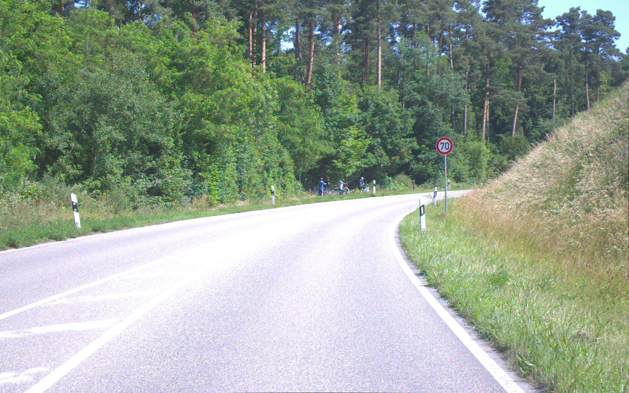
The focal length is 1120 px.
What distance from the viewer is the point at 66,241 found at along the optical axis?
81.7ft

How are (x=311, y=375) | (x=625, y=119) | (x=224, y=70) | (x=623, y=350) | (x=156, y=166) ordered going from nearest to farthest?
(x=311, y=375), (x=623, y=350), (x=625, y=119), (x=156, y=166), (x=224, y=70)

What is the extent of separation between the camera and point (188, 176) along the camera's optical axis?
52.5 metres

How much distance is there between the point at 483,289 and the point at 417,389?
19.1ft

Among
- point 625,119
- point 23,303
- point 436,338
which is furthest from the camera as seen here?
point 625,119

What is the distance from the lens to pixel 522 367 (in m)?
8.95

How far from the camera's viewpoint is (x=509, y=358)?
9.61 metres

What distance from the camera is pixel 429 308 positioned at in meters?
13.3

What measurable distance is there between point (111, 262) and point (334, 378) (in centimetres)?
1134

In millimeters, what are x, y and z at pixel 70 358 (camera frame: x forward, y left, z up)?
(9387, 2026, -1376)

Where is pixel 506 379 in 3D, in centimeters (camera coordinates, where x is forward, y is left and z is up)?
(867, -150, -144)

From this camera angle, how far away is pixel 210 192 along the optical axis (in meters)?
55.4

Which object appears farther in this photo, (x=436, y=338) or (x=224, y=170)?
(x=224, y=170)

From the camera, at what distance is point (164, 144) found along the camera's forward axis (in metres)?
50.1

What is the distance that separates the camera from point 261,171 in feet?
213

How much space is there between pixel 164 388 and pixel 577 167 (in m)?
27.0

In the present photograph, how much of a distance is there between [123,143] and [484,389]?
136 ft

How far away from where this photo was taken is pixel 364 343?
10.5m

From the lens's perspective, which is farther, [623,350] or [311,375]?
[623,350]

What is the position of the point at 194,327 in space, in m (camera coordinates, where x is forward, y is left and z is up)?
(11.42, 1.20, -1.37)

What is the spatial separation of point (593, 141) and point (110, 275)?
2359 cm

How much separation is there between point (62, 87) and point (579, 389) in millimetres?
41156

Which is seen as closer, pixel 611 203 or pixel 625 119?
pixel 611 203
